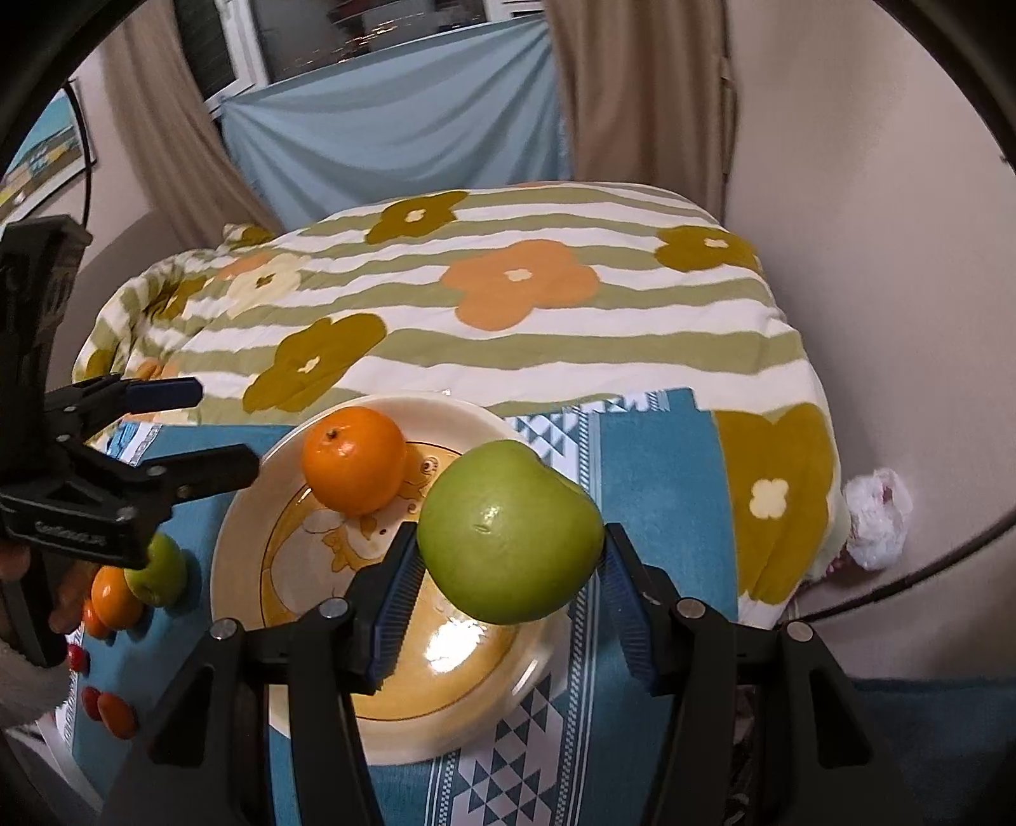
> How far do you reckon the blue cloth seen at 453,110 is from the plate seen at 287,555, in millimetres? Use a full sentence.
The straight-line distance between the blue cloth seen at 453,110 and the plate seen at 287,555 is 1407 mm.
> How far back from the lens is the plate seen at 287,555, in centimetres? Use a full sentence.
The plate seen at 287,555 appears at a camera distance of 20.2 cm.
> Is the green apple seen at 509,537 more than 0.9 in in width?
Yep.
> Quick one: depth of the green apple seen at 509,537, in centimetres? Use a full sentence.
The green apple seen at 509,537 sits 9.5 cm from the camera.
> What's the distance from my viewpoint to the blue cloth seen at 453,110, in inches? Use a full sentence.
Seen from the camera, the blue cloth seen at 453,110 lies at a depth of 38.4 in.
